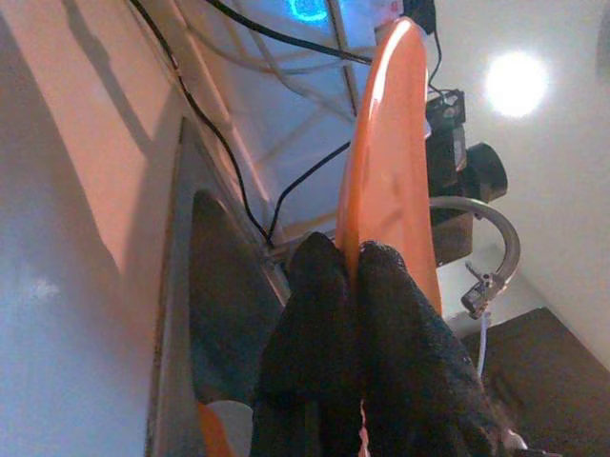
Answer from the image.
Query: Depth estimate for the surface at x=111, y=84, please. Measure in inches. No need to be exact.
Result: 10
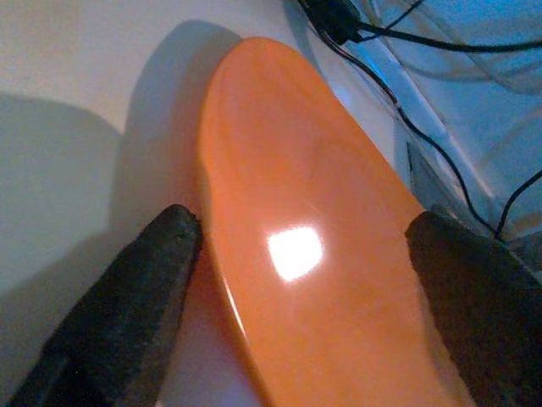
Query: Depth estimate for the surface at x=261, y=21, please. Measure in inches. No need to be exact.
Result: 10
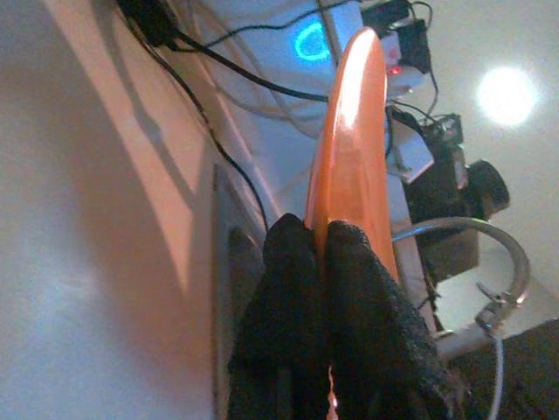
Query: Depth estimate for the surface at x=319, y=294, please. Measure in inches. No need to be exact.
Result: 3
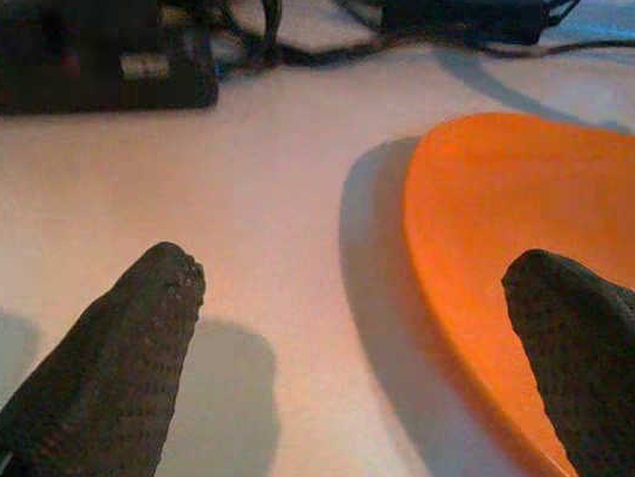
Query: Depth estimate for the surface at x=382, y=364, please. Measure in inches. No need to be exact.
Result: 6
